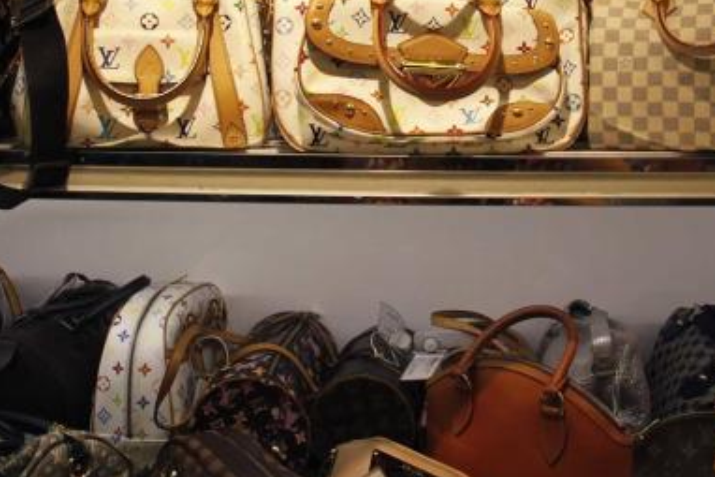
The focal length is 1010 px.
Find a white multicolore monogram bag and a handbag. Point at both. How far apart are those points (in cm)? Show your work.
White multicolore monogram bag: pixel (429, 60), depth ≈ 119.3 cm
Handbag: pixel (543, 474), depth ≈ 114.5 cm
Offset in the image plane ≈ 48.9 cm
Depth offset = 119.3 - 114.5 = 4.8 cm
Total distance = sqrt(offset in the image plane^2 + depth offset^2) = sqrt(48.9^2 + 4.8^2) = 49.1 cm
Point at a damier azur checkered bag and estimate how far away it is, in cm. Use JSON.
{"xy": [712, 57], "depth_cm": 117.6}
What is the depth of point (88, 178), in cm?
118.8
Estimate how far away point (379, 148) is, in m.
1.21
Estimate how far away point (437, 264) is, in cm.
165.9
